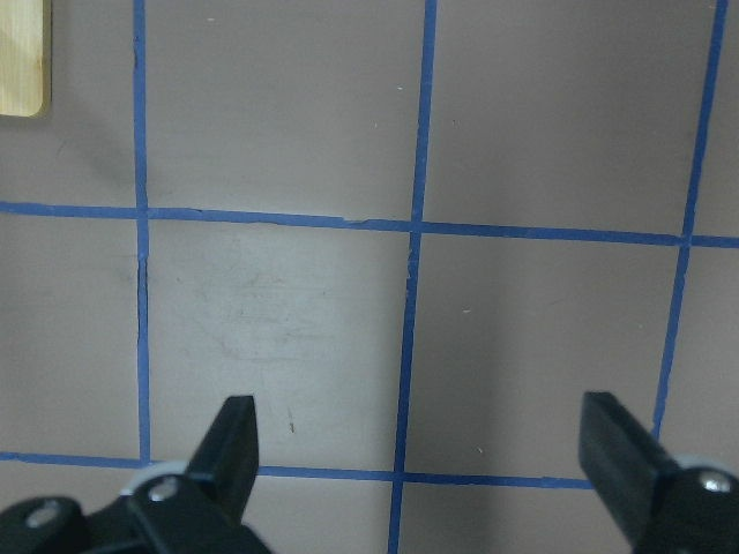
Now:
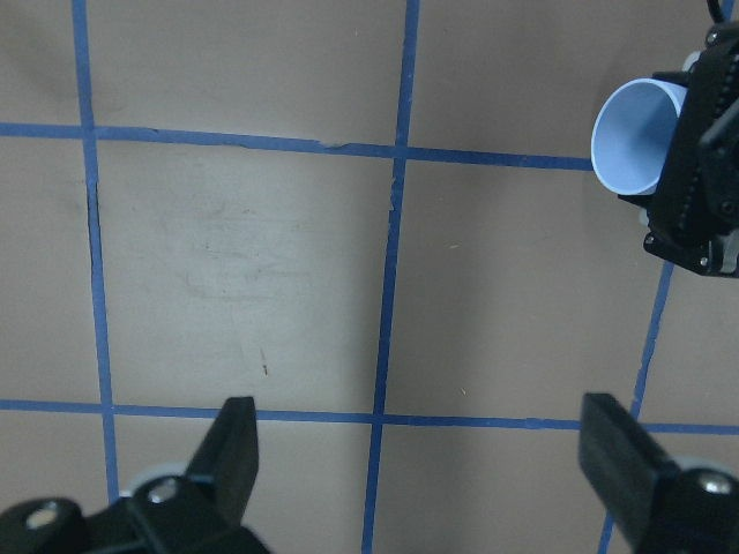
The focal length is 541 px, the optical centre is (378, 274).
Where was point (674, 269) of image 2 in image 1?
[678, 332]
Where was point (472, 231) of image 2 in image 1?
[484, 297]
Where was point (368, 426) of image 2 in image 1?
[389, 484]
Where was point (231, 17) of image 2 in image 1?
[268, 115]
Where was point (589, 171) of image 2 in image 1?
[590, 241]
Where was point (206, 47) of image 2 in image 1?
[245, 140]
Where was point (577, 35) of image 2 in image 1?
[573, 122]
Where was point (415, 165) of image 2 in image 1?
[429, 238]
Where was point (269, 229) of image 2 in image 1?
[298, 296]
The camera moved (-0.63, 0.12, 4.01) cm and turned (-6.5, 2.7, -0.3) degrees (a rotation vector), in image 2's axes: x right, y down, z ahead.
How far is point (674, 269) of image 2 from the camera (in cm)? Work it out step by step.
In image 1: (678, 332)
Lens distortion: small
Without the rotation = (678, 332) rotated by (6.5, -2.7, 0.3) degrees = (644, 271)
Disparity in x = 644 - 674 = -30 px
Pixels from centre = 644 - 378 = 266 px
Depth = (focal length · move right - pixels from centre · move ahead) / disparity = (541 · (-0.63) - 266 · 4.01) / (-30) = (-340.83 - 1066.66) / (-30) = -1407.49 / (-30) = 46.9 cm
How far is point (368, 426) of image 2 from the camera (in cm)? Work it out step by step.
In image 1: (389, 484)
Lens distortion: small
Without the rotation = (389, 484) rotated by (6.5, -2.7, 0.3) degrees = (363, 416)
Disparity in y = 416 - 426 = -10 px
Pixels from centre = 416 - 274 = 142 px
Depth = (focal length · move down - pixels from centre · move ahead) / disparity = (541 · 0.12 - 142 · 4.01) / (-10) = (64.92 - 569.42) / (-10) = -504.5 / (-10) = 50.5 cm
